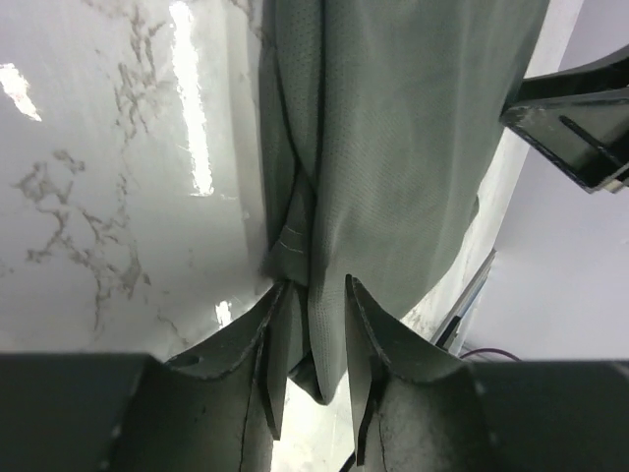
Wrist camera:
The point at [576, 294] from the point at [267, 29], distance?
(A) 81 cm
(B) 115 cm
A
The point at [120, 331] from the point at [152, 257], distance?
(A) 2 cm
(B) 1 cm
A
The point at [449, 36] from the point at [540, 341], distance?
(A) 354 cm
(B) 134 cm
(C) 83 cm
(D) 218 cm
C
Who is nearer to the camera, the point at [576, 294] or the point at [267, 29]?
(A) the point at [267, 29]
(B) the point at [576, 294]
A
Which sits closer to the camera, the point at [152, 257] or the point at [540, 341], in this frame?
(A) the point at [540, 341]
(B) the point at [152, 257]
B
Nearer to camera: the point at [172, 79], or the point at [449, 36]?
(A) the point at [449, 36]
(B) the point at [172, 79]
B
